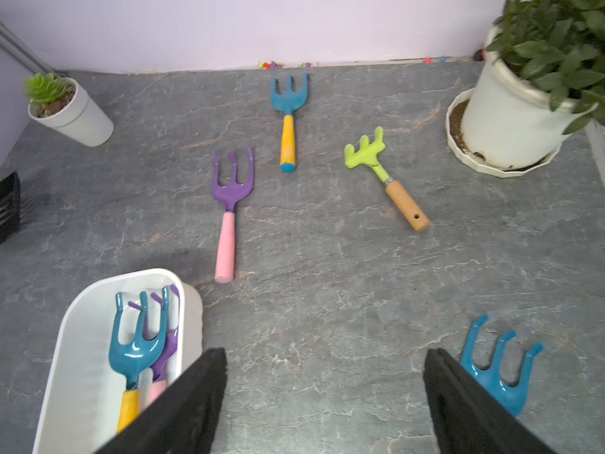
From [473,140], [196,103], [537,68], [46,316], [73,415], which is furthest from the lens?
[196,103]

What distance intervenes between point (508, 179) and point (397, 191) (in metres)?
0.175

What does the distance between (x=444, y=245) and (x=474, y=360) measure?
0.455ft

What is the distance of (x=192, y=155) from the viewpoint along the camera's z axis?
0.500 meters

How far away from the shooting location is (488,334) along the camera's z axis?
306 millimetres

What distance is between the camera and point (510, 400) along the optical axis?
27.4 cm

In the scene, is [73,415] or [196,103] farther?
[196,103]

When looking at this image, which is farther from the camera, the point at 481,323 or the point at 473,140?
the point at 473,140

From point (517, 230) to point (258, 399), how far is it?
16.26 inches

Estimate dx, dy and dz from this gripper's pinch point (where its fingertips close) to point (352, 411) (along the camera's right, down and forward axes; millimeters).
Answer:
(54, 158, 211)

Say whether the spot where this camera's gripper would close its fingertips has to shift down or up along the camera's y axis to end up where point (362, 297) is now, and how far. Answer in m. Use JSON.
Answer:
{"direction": "down", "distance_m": 0.042}

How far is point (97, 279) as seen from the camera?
44.1cm

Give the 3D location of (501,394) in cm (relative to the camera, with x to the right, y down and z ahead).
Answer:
(22.9, 17.9, 27.8)

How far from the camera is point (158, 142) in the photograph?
52.7cm

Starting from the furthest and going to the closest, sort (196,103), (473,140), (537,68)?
1. (196,103)
2. (473,140)
3. (537,68)

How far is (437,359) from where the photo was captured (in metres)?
0.086

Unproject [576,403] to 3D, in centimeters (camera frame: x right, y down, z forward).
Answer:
(31.0, 18.6, 26.7)

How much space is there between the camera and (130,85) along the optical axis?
1.993 ft

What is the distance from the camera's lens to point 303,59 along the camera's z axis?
51.8cm

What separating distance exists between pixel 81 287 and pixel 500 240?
0.646 metres

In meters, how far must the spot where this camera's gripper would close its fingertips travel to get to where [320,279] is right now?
0.276

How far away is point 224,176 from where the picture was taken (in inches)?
18.44

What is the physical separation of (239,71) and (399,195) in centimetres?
43.8

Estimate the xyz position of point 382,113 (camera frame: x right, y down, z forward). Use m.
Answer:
(0.149, -0.196, 0.456)

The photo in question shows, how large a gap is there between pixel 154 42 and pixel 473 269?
707 millimetres

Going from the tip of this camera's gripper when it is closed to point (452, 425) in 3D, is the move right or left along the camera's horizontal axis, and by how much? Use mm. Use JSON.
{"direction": "right", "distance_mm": 38}

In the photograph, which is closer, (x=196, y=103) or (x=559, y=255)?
(x=559, y=255)
